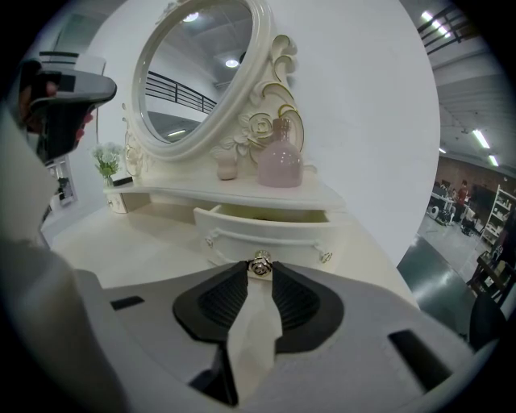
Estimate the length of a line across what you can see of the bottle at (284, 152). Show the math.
Real size ≈ 5.9 cm
Opposite edges: (261, 152), (299, 152)
Size in pixels = 299 - 261 = 38 px
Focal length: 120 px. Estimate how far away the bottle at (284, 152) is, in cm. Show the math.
Distance from the camera = focal length · real size / size in pixels = 120 · 5.9 / 38 = 18.6 cm
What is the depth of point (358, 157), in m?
0.234
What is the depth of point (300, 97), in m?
0.210
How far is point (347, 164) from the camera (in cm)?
24.6
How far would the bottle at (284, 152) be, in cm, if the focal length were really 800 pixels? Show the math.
Distance from the camera = focal length · real size / size in pixels = 800 · 5.9 / 38 = 124.2 cm
